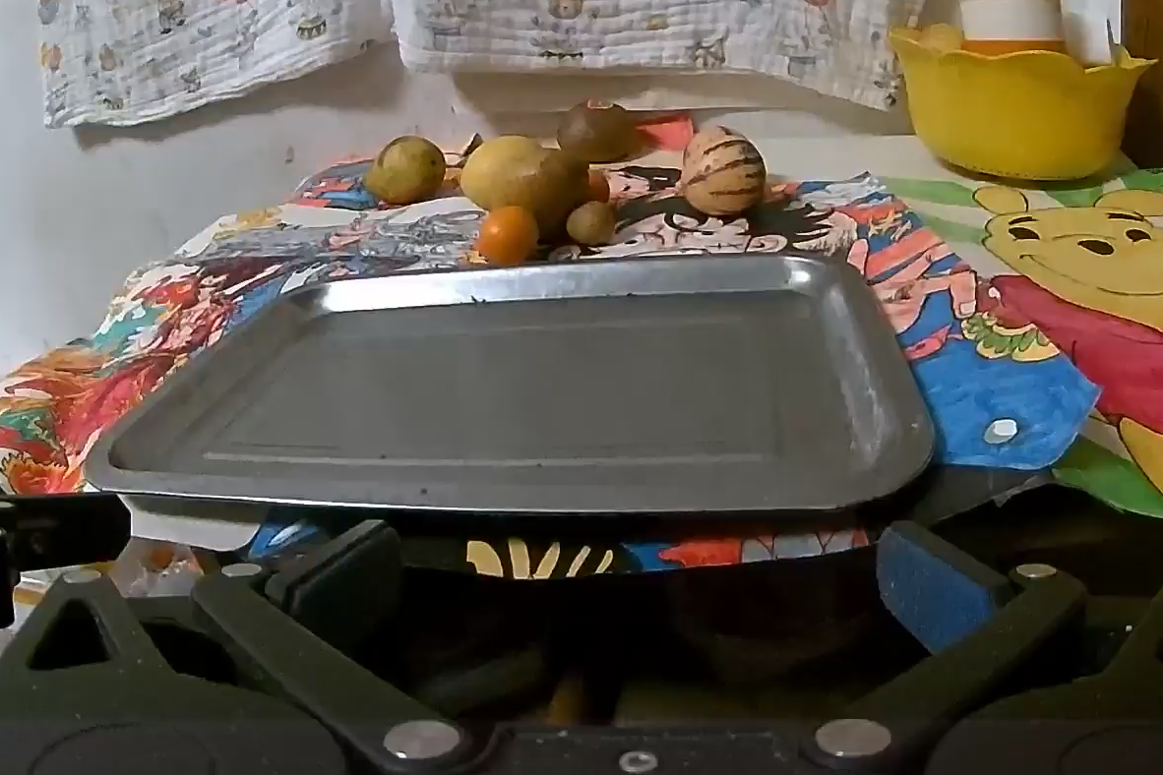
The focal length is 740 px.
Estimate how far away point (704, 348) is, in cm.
30.3
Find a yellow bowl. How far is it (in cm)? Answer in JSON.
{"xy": [1032, 114], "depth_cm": 42.6}
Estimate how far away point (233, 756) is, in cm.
4.8
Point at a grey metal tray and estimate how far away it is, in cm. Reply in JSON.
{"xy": [688, 385], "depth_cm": 28.0}
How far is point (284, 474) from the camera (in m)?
0.24
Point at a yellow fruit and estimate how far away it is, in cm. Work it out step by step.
Pixel: (508, 238)
Opposite edges: (478, 235), (538, 235)
Span in the image = 538 − 478 = 60 px
Real span ≈ 3.4 cm
Depth = focal length × real span / span in the image = 740 × 3.4 / 60 = 41.9 cm
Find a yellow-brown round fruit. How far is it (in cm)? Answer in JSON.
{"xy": [409, 167], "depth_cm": 53.5}
